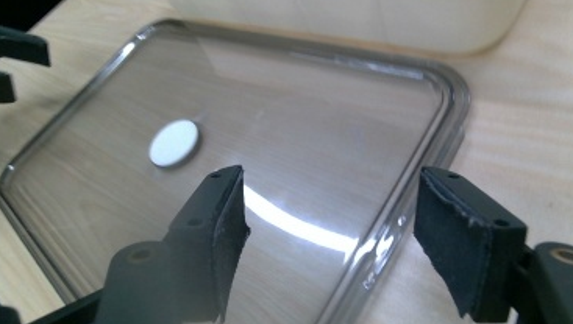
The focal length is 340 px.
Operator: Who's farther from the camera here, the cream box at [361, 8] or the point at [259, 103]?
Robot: point at [259, 103]
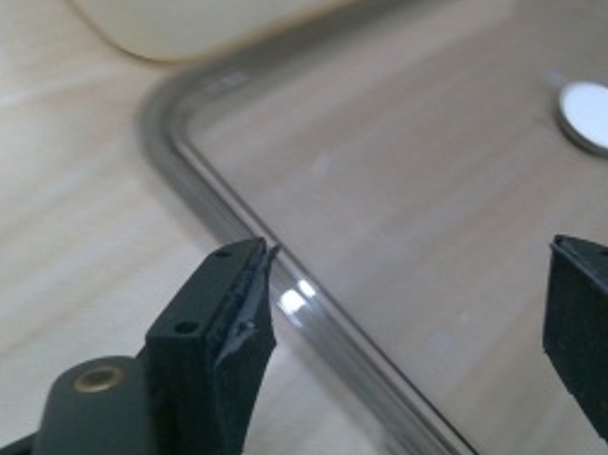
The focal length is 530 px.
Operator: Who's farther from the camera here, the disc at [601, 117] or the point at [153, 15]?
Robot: disc at [601, 117]
